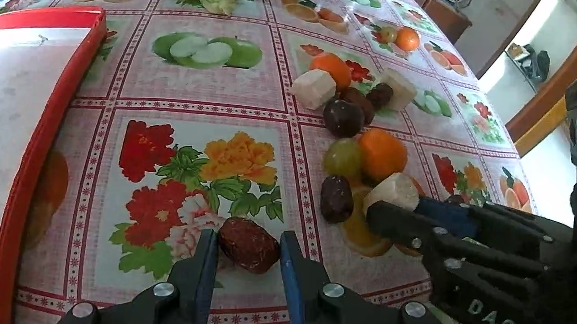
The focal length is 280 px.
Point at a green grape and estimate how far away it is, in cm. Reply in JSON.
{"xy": [342, 159], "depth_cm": 15.3}
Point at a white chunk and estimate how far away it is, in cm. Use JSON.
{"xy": [315, 87], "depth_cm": 17.3}
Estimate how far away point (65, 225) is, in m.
0.114
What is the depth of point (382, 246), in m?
0.152
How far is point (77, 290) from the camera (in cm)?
10.1
